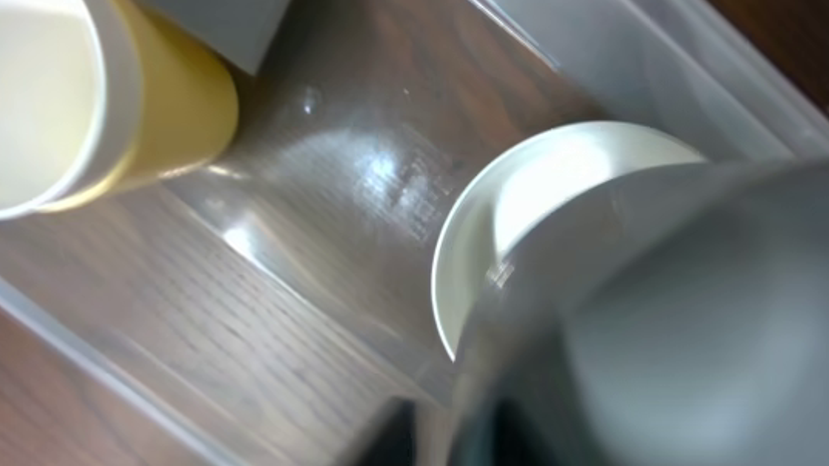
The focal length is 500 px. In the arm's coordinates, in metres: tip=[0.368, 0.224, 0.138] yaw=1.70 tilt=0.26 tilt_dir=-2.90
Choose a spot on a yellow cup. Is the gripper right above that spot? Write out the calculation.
Yellow cup: pixel (115, 116)
Where the gripper would land: (459, 275)
Offset right in the image ≈ -0.090 m
Offset up in the image ≈ 0.064 m
Image right, in the arm's axes = (cos(yaw), sin(yaw)) = (cos(1.70), sin(1.70)) = (-0.129, 0.992)
Image up, in the arm's axes = (-sin(yaw), cos(yaw)) = (-0.992, -0.129)
Move = offset right × image right + offset up × image up = -0.090 × (-0.129, 0.992) + 0.064 × (-0.992, -0.129) = (-0.052, -0.098) m
Target = tip + move = (0.368, 0.224) + (-0.052, -0.098) = (0.316, 0.126) m
Distance to move = √((-0.052)² + (-0.098)²) = 0.111 m
Lined up (within 0.02 m)? 0.111 ≥ 0.02, so no
